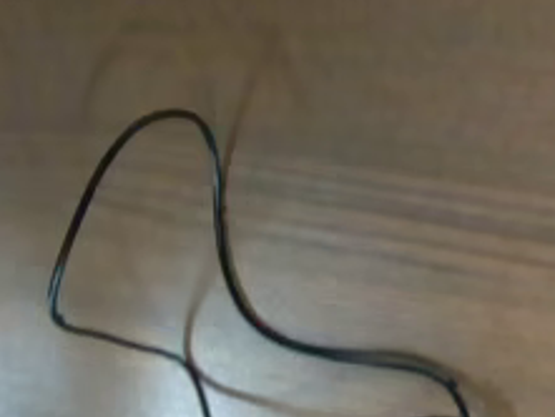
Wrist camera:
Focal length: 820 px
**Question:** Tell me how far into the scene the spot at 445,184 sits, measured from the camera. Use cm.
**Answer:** About 31.5 centimeters

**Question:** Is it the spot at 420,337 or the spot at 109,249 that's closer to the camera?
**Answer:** The spot at 420,337

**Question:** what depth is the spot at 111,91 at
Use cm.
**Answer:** About 39.4 centimeters

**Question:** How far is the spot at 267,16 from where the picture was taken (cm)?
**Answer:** About 34.0 centimeters

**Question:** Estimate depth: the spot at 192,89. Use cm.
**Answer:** About 36.9 centimeters

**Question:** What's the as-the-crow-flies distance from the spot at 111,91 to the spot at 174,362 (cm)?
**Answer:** About 13.4 centimeters

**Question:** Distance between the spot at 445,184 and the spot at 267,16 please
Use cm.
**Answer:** About 9.9 centimeters

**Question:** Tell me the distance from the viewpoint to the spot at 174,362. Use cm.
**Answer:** About 41.7 centimeters

